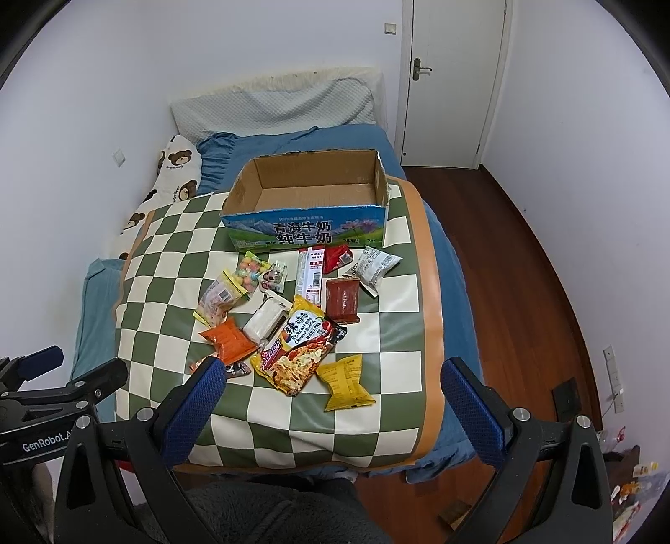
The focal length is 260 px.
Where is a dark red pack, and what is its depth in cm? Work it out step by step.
Pixel: (344, 300)
Endpoints: (341, 324), (342, 278)
Size in the image = sqrt((342 - 341)^2 + (324 - 278)^2) = 46 px
Real size: about 8.7 cm
Distance from the camera = focal length * real size / size in the image = 260 * 8.7 / 46 = 49.2 cm
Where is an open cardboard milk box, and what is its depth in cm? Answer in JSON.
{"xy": [306, 232], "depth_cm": 49.0}
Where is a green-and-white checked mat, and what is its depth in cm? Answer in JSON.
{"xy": [168, 268], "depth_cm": 53.7}
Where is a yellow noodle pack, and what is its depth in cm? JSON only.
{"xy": [300, 347], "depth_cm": 44.1}
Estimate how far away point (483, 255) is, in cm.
151.2
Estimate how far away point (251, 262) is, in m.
0.53
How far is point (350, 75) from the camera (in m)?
1.29
